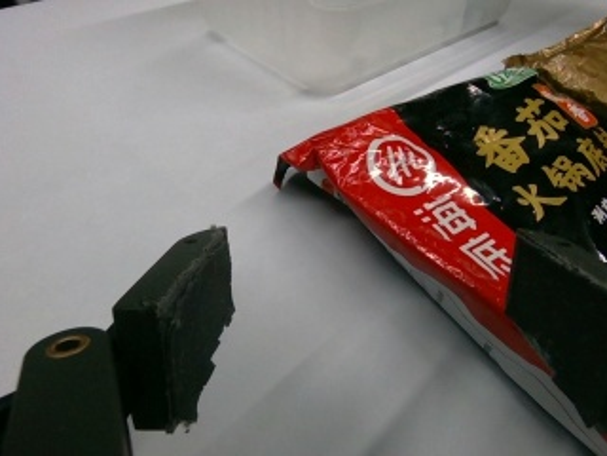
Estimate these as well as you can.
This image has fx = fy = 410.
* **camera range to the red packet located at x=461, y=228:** 14.0 cm.
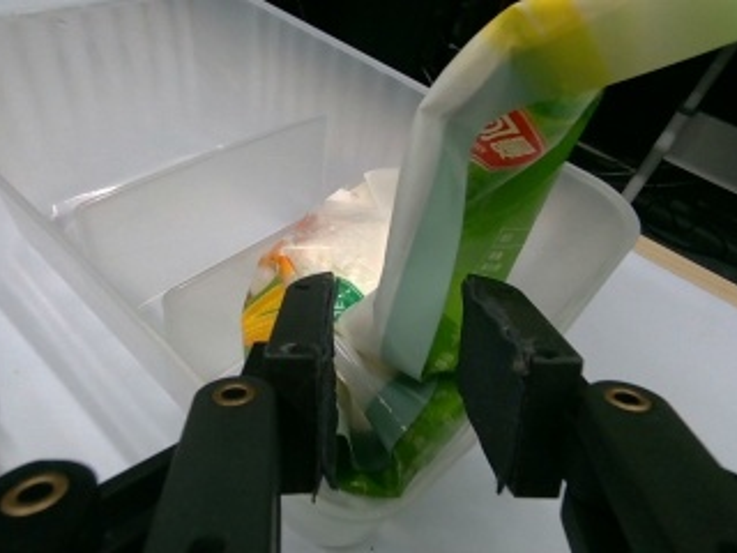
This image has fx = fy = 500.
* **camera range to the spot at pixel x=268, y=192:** 24.0 cm.
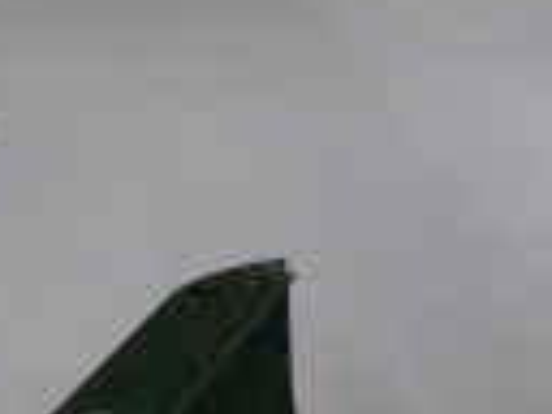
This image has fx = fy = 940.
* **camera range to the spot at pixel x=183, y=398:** 7.4 cm.
